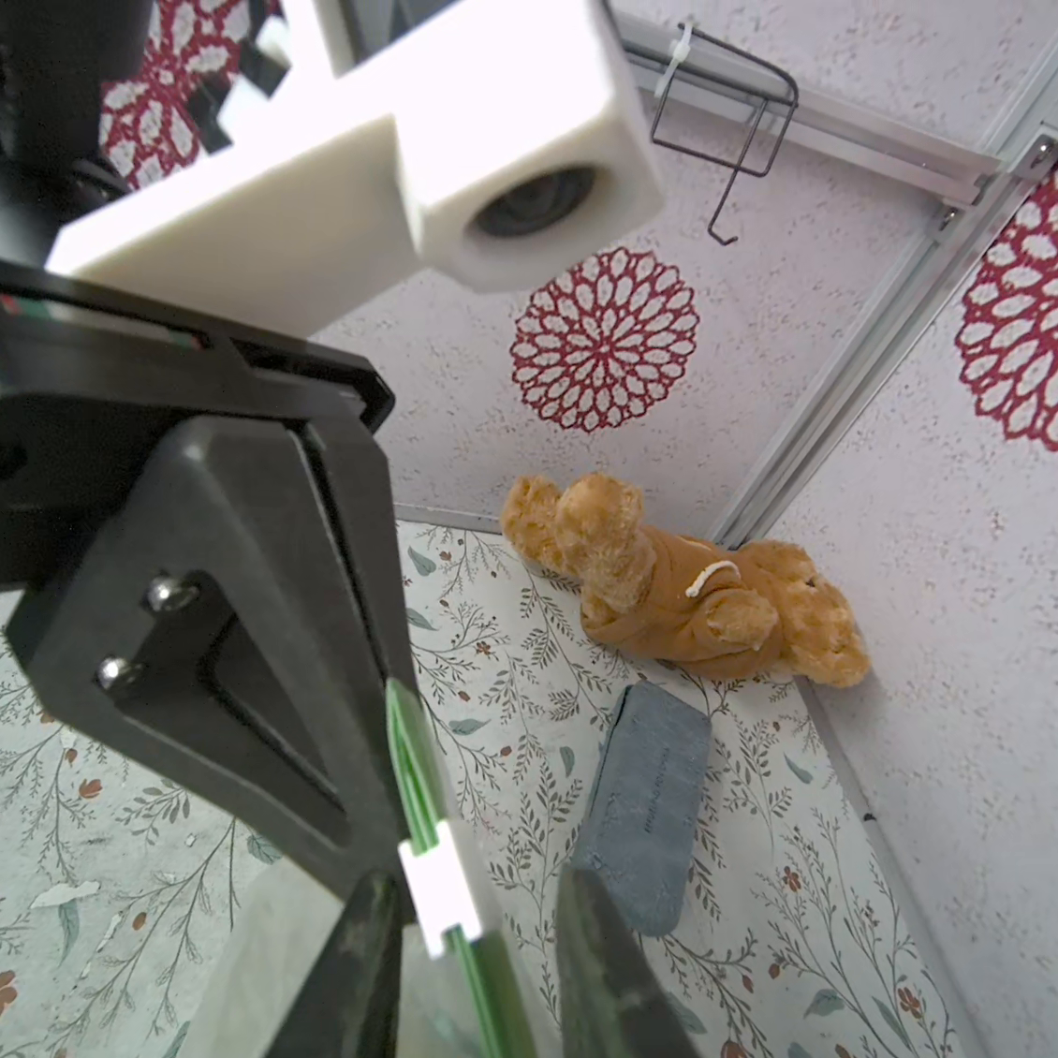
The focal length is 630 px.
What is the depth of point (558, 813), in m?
0.45
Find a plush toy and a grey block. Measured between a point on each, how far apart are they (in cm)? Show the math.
Plush toy: pixel (740, 614), depth ≈ 44.8 cm
Grey block: pixel (633, 844), depth ≈ 40.9 cm
Difference in the image plane ≈ 16.1 cm
Depth difference = 44.8 - 40.9 = 3.9 cm
Straight-line distance = √(difference in the image plane² + depth difference²) = √(16.1² + 3.9²) = 16.6 cm
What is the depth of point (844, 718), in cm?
58.3
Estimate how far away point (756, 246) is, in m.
0.52
